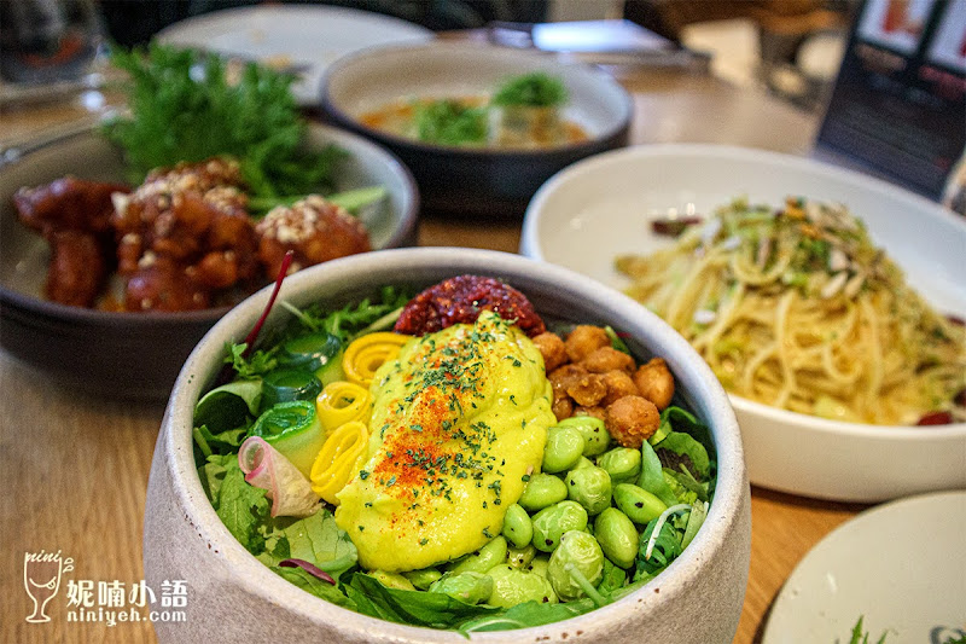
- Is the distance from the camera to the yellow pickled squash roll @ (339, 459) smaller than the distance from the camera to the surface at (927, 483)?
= yes
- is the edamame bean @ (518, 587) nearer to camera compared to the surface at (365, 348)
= yes
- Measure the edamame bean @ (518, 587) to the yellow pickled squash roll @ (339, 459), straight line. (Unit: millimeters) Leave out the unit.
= 63
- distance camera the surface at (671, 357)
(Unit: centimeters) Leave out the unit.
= 31.2
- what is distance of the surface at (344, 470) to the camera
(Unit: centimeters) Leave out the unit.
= 28.2
